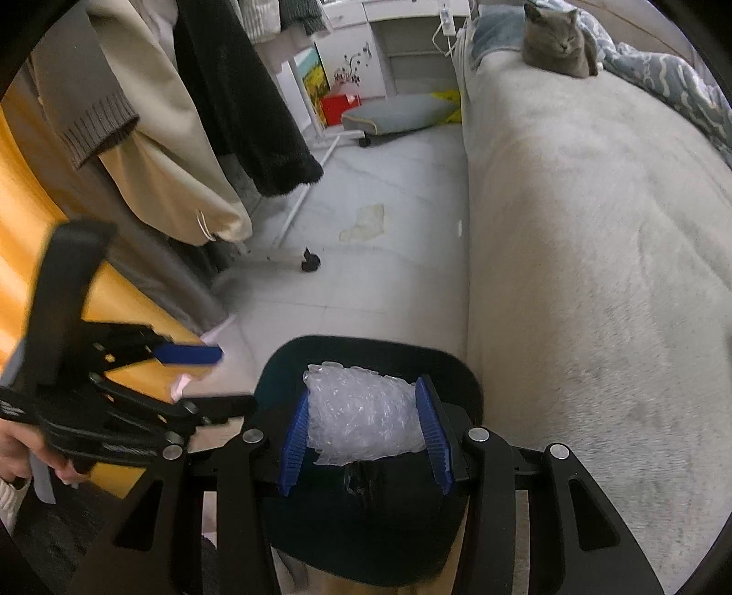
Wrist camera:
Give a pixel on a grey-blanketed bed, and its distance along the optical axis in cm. (595, 274), 10.7 cm
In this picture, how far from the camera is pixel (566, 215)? I'd say 13.7 cm.
